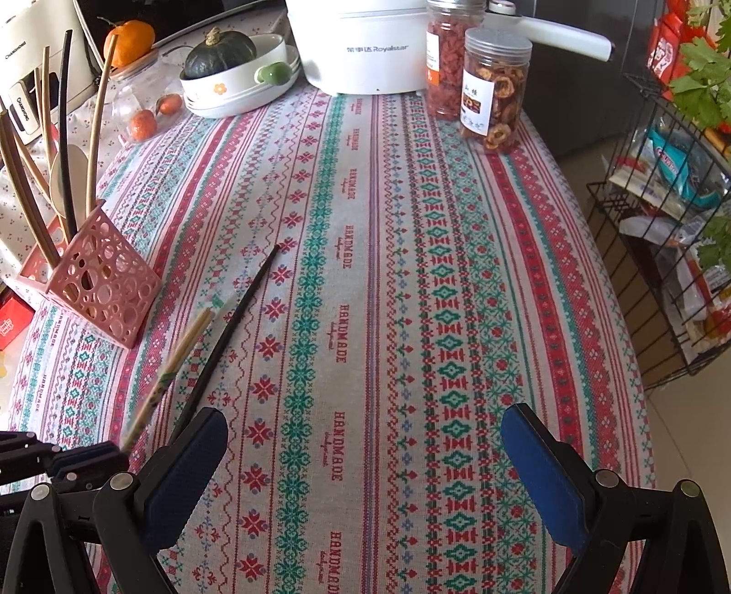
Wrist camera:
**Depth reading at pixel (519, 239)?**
9.4 inches

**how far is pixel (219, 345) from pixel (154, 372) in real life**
2.5 inches

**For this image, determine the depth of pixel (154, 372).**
8.4 inches

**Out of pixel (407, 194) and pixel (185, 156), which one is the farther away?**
pixel (185, 156)

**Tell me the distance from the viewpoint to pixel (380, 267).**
9.5 inches

